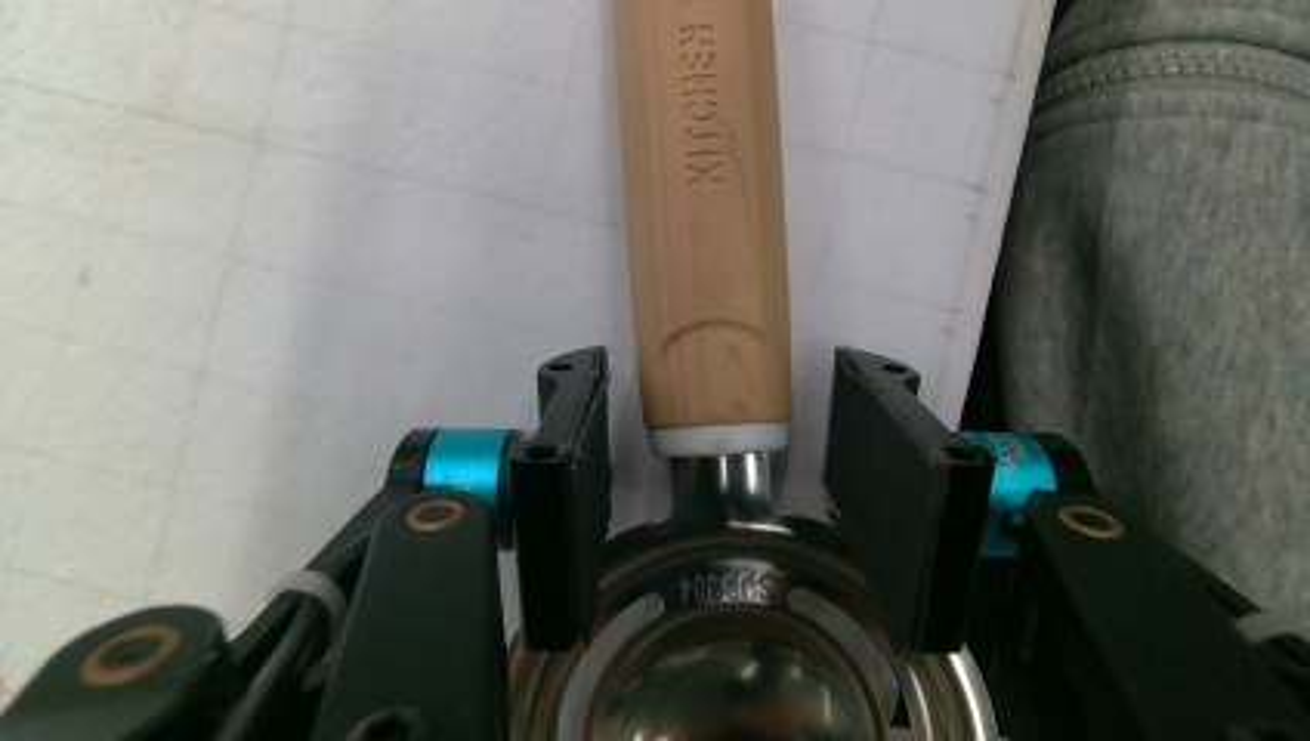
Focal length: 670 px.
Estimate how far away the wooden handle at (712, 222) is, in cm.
9.1
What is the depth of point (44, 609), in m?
0.112
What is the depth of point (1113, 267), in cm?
13.4
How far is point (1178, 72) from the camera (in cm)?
12.8
